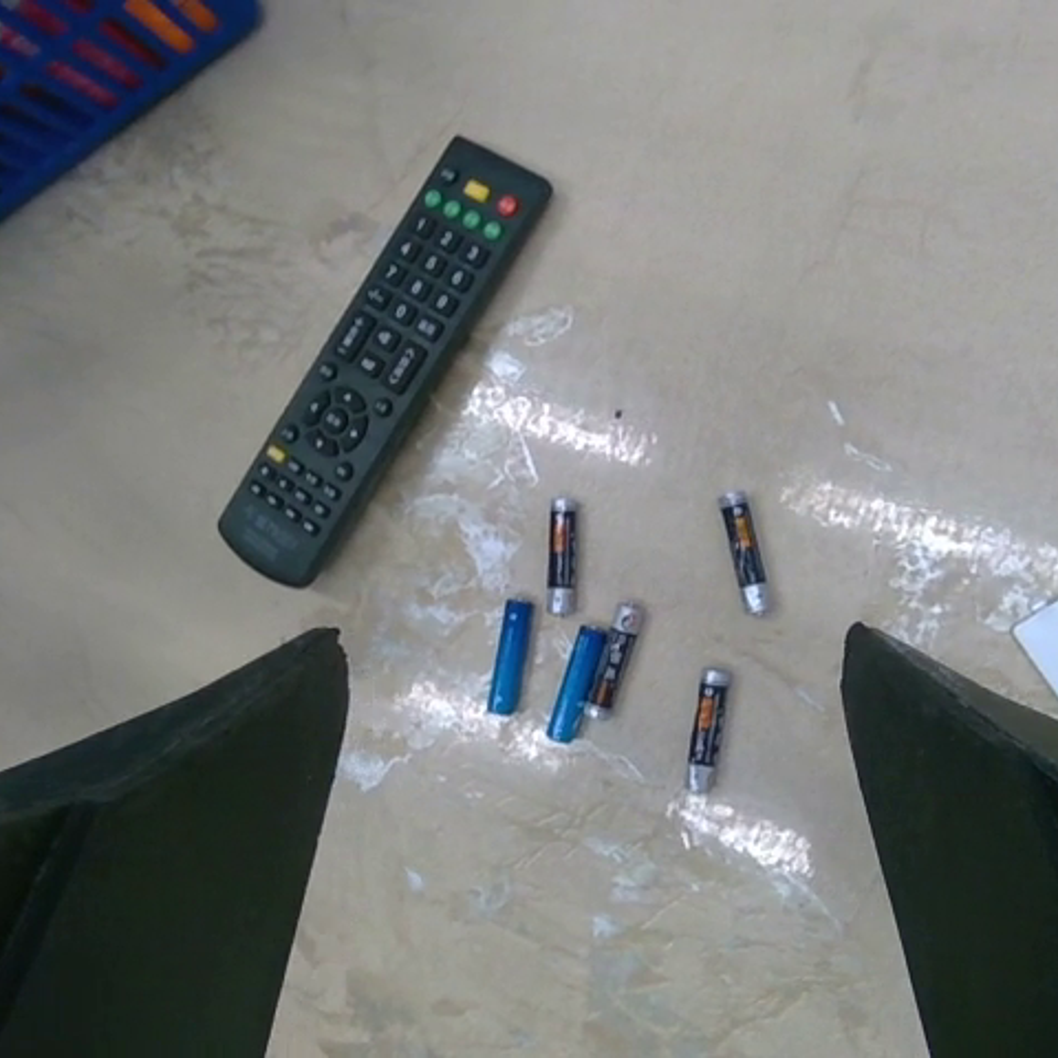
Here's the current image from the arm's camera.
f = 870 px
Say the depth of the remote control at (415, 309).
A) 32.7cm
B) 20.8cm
A
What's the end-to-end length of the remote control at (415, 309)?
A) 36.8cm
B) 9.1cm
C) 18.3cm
C
